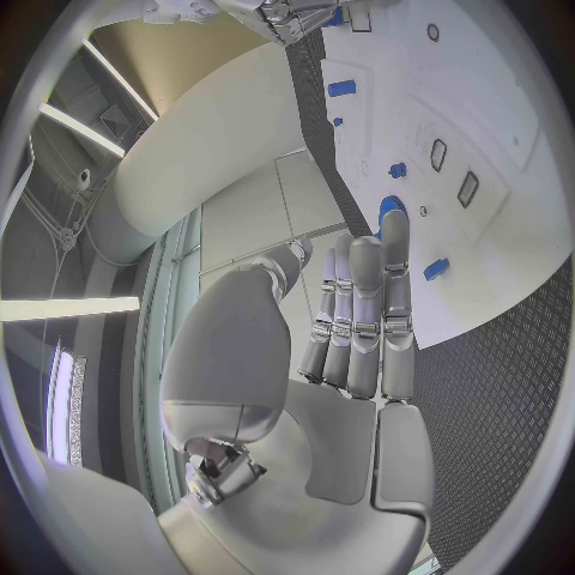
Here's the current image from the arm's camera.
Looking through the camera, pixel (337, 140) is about 0.3 m away.
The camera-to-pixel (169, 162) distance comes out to 0.8 m.
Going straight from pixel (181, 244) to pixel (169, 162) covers 1.3 m.
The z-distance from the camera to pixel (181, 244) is 1.9 m.
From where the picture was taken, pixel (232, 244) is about 1.3 m away.
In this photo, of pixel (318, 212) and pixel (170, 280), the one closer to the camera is pixel (318, 212).
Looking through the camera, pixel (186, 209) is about 1.2 m away.
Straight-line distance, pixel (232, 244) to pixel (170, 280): 1.3 m.
